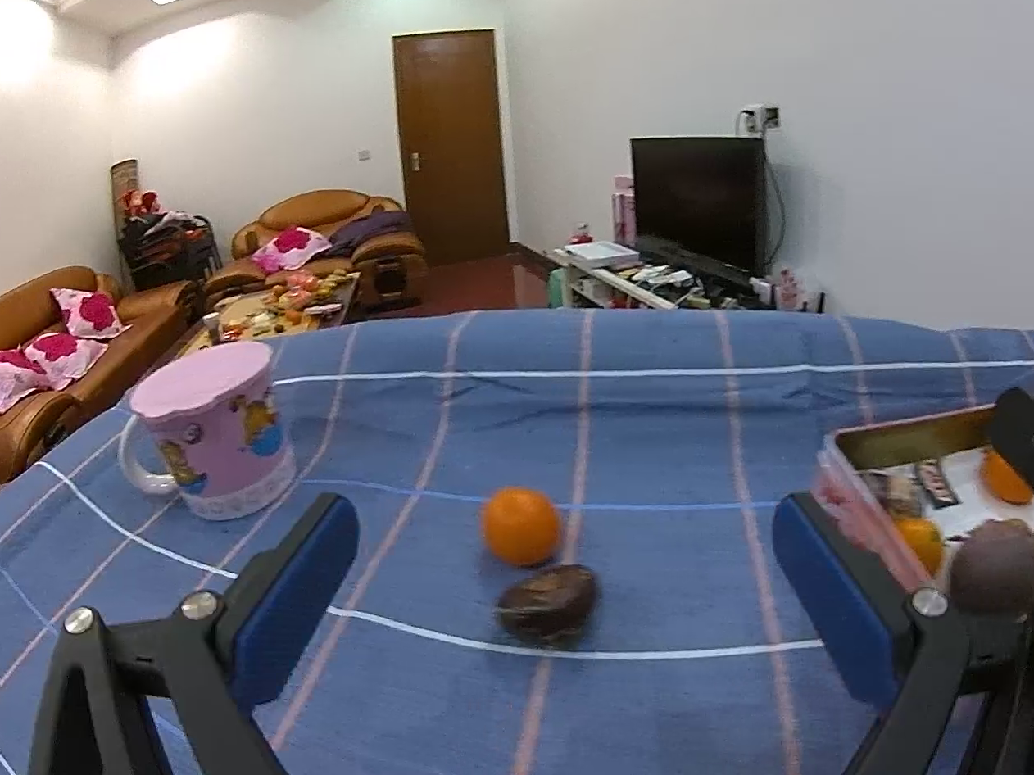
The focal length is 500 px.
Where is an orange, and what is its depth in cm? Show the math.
Pixel: (520, 520)
Edge pixels: (482, 527), (560, 527)
Apparent size = 560 - 482 = 78 px
True size: about 3.5 cm
Depth = focal length * true size / apparent size = 500 * 3.5 / 78 = 22.4 cm
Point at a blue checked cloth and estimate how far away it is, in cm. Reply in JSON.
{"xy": [698, 724], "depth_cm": 13.7}
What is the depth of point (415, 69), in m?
3.618
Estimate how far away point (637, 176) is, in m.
2.013
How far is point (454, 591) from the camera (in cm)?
20.4
